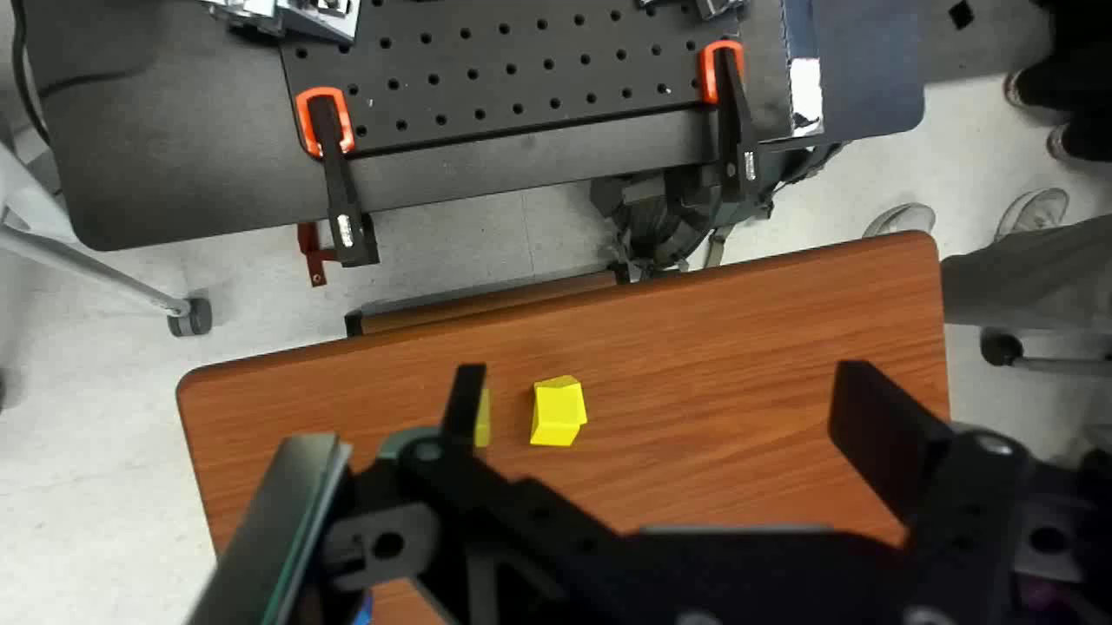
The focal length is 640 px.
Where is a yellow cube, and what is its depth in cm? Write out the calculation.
Position in the image: (558, 409)
Endpoints: (557, 445), (561, 376)
Apparent span = √((561 - 557)² + (445 - 376)²) = 69 px
True span ≈ 5.0 cm
Distance = focal length × true span / apparent span = 640 × 5.0 / 69 = 46.4 cm
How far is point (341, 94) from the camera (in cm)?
40.4
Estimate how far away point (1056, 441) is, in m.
1.583
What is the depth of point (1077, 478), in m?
0.111
